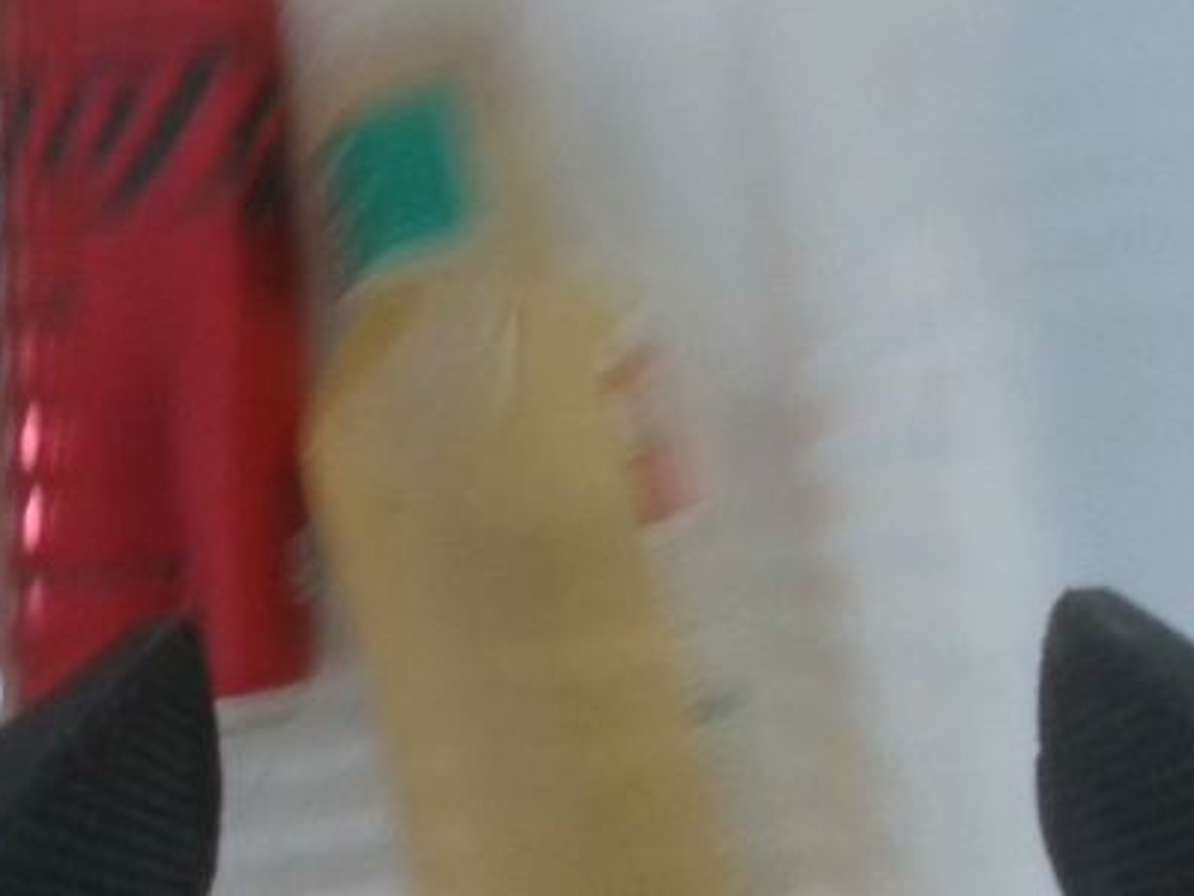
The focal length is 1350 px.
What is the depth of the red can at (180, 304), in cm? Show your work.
Actual size ≈ 5.5 cm
Edges: (5, 312), (300, 300)
Apparent size = √((300 - 5)² + (312 - 300)²) = 295 px
Depth = focal length × actual size / apparent size = 1350 × 5.5 / 295 = 25.2 cm
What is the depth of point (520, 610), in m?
0.225
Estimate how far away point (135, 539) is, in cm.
25.0
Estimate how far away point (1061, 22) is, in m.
0.314
